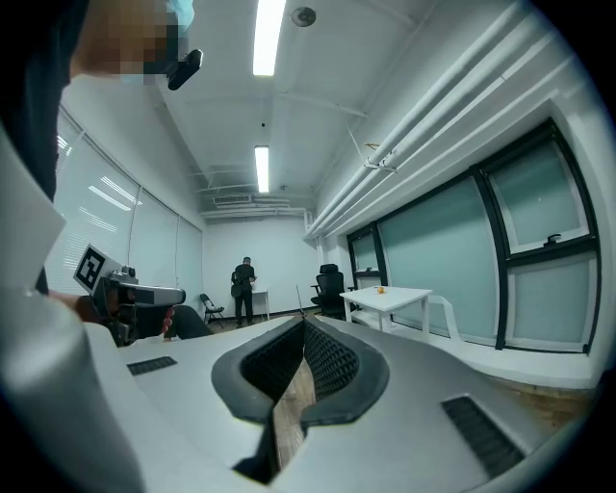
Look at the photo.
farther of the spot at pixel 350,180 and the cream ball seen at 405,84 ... Not visible.
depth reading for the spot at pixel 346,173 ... 8 ft.
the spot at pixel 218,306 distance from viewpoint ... 11 ft.
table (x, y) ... 398,297
